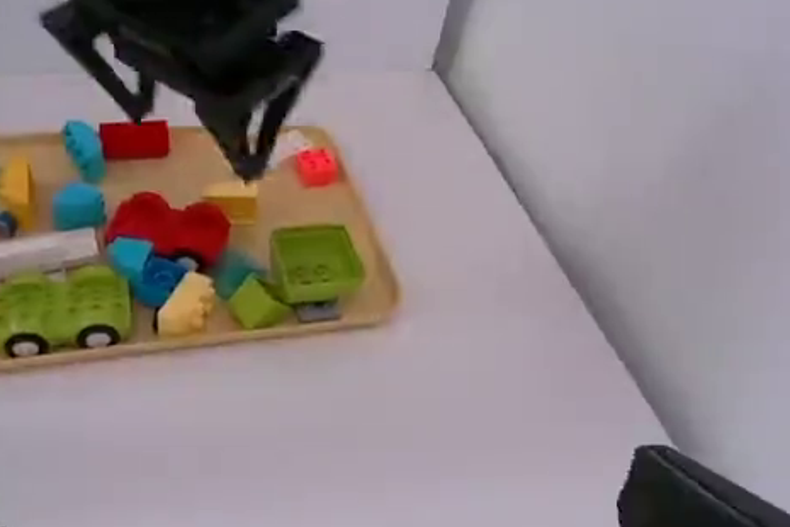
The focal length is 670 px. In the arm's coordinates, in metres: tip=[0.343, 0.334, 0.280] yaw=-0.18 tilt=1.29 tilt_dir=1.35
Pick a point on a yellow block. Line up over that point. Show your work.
Yellow block: at (184, 308)
Spot straight below the gripper: below the image
Gap right in the image: about -0.055 m
Gap up in the image: about 0.283 m
Image right, in the arm's axes = (cos(yaw), sin(yaw)) = (cos(-0.18), sin(-0.18)) = (0.984, -0.179)
Image up, in the arm's axes = (-sin(yaw), cos(yaw)) = (0.179, 0.984)
Move = gap right * image right + gap up * image up = -0.055 * (0.984, -0.179) + 0.283 * (0.179, 0.984) = (-0.003, 0.288) m
New position = tip + move = (0.343, 0.334) + (-0.003, 0.288) = (0.340, 0.622) m
Length of the move = sqrt((-0.003)^2 + 0.288^2) = 0.288 m
Lined up already (within 0.02 m)? 0.288 >= 0.02, so no
